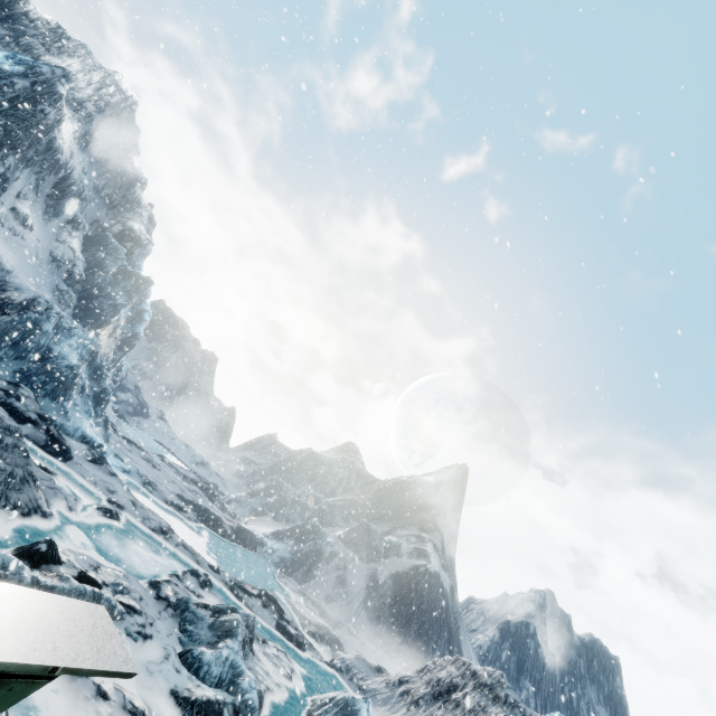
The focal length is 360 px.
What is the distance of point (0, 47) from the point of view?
32125 millimetres

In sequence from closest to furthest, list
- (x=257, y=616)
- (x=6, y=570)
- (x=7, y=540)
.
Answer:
(x=6, y=570) < (x=7, y=540) < (x=257, y=616)

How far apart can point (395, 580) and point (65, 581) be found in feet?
139

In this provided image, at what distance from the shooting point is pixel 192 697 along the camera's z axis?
8312 millimetres

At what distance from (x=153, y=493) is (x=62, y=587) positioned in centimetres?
1905

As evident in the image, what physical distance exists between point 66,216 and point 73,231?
165 cm

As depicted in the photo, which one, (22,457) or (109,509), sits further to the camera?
(109,509)

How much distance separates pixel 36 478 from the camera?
11625 mm

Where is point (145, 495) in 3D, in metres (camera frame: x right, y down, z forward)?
(-14.06, 9.09, 23.75)

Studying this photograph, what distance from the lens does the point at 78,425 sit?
2220cm

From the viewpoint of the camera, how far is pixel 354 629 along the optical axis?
34219mm

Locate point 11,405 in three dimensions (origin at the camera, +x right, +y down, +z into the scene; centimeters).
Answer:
(-1606, 221, 1661)

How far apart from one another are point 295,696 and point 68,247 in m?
40.4

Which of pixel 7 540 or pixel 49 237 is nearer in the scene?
pixel 7 540

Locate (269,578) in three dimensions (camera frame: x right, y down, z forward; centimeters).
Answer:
(-761, 1891, 3064)

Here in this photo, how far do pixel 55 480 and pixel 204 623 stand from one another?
8.69 meters

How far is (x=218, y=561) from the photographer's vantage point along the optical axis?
23688mm

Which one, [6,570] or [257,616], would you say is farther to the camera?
[257,616]

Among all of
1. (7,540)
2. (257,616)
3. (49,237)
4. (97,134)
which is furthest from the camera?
(97,134)

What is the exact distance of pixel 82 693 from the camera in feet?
21.6

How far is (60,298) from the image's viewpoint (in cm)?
3153

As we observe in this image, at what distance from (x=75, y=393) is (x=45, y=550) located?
1834 centimetres

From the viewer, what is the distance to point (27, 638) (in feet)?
3.09
